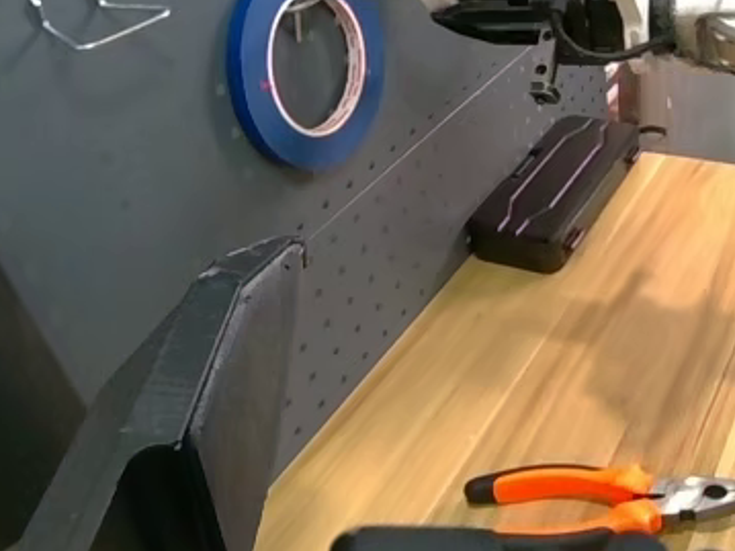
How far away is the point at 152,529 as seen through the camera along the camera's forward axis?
8.6cm

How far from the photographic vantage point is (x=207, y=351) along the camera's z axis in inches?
3.74

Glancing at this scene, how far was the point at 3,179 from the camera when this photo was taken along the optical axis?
1.090ft

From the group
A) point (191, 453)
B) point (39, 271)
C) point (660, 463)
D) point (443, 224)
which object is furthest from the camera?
point (443, 224)

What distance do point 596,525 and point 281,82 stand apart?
0.942 feet

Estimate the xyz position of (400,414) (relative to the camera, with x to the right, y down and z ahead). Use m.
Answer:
(0.022, 0.089, 0.527)

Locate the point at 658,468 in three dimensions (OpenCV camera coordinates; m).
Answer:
(0.164, 0.109, 0.448)

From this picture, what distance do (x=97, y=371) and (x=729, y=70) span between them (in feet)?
1.118

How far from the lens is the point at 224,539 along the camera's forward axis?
9.4cm

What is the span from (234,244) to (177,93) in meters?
0.087

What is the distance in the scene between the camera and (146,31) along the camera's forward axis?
369mm

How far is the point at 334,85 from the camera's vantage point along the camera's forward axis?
47.5 cm

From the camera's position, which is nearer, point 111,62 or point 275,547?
point 111,62

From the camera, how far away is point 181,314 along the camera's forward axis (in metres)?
0.101

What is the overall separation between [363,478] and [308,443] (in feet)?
0.164

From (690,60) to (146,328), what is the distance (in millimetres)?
304

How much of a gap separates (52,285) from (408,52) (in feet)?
0.918

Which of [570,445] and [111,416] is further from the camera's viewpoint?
[570,445]

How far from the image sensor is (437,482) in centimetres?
47.7

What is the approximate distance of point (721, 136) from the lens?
3.408ft

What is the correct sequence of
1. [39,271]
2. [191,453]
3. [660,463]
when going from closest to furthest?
[191,453], [39,271], [660,463]

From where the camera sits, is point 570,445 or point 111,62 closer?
point 111,62

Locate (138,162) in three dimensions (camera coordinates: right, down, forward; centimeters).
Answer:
(-10.3, -5.2, 38.0)
